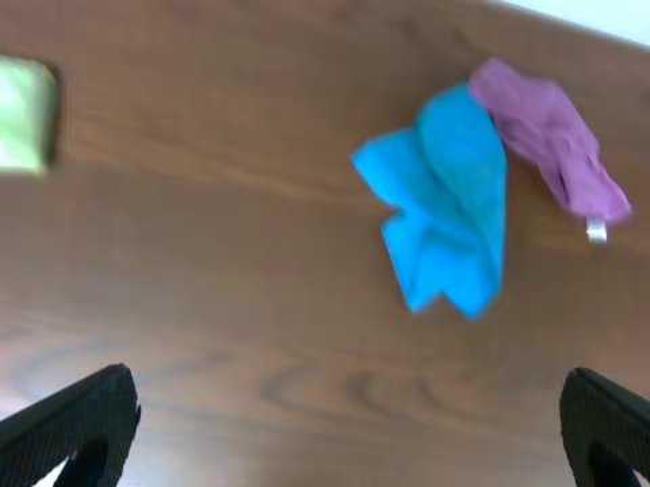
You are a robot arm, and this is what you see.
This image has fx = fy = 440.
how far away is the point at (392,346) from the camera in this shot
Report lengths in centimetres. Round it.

49

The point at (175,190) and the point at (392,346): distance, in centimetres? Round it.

29

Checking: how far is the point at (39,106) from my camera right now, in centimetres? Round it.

45

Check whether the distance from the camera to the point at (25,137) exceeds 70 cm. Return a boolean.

false

